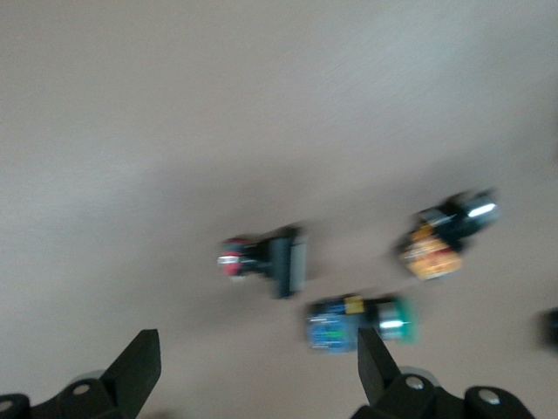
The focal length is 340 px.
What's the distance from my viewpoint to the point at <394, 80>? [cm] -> About 24.7 centimeters.
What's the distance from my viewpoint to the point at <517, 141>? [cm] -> About 25.2 centimeters.
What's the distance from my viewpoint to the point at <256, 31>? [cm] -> About 24.4 centimeters.
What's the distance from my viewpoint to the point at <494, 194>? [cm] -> About 26.1 centimeters.
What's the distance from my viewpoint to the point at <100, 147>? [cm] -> About 26.9 centimeters.
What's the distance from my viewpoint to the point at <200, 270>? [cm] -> About 28.8 centimeters.
